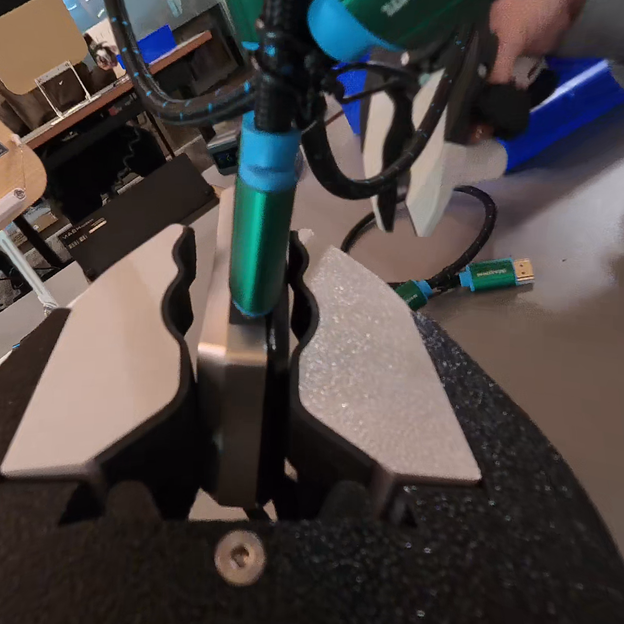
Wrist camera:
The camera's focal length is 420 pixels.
- estimated 3D distance, the flat grey metal box located at (231,387) to pixel (371,419): 3 centimeters
- measured depth of the blue collar located at (267,157): 7 centimeters
- pixel (248,72) depth (from camera): 428 centimeters
- farther from camera (pixel (618,610) vs the flat grey metal box located at (231,387)): The flat grey metal box located at (231,387)
- pixel (516,274) to the blue collar located at (267,157) straight line: 27 centimeters
